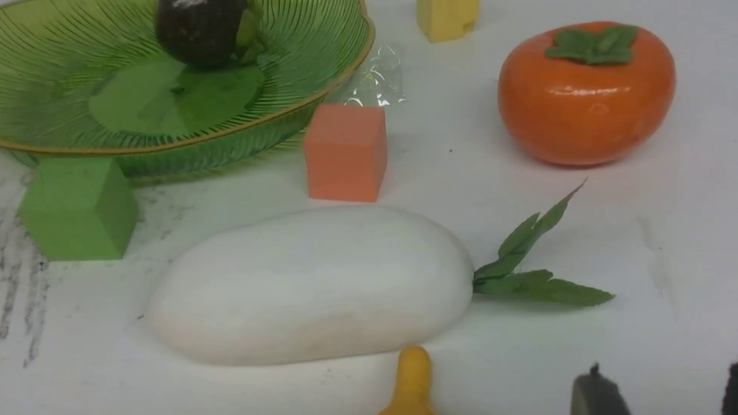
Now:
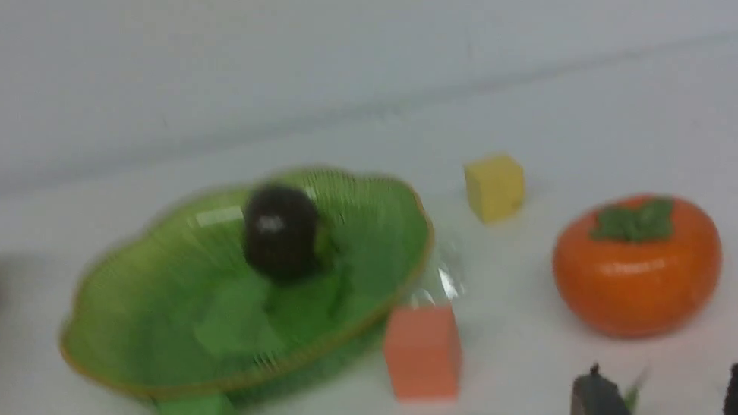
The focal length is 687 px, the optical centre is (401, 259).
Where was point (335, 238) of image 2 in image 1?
[263, 32]
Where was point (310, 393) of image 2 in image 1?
[216, 182]
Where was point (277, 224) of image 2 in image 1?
out of view
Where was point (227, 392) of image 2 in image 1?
[120, 162]
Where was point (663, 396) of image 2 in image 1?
[586, 225]
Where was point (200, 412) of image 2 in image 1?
[86, 174]
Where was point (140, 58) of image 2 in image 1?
out of view
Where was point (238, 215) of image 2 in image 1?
out of view
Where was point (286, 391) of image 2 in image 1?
[189, 176]
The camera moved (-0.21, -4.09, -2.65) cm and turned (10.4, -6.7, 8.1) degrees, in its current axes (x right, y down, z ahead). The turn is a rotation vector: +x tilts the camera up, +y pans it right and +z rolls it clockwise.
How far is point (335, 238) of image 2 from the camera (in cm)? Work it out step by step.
Match in image 1: (263, 32)
Lens distortion: small
Without the rotation = (263, 32) rotated by (-10.4, 6.7, -8.1) degrees = (328, 181)
Disparity in y = 181 - 238 = -57 px
Pixels from centre = 181 - 259 = -78 px
Depth = (focal length * move down - pixels from centre * move ahead) / disparity = (687 * (-4.09) - (-78) * (-2.65)) / (-57) = (-2809.83 - 206.7) / (-57) = -3016.53 / (-57) = 52.9 cm
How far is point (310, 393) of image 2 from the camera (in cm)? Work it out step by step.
Match in image 1: (216, 182)
Lens distortion: small
Without the rotation = (216, 182) rotated by (-10.4, 6.7, -8.1) degrees = (300, 328)
Disparity in y = 328 - 393 = -65 px
Pixels from centre = 328 - 259 = 69 px
Depth = (focal length * move down - pixels from centre * move ahead) / disparity = (687 * (-4.09) - 69 * (-2.65)) / (-65) = (-2809.83 - (-182.85)) / (-65) = -2626.98 / (-65) = 40.4 cm
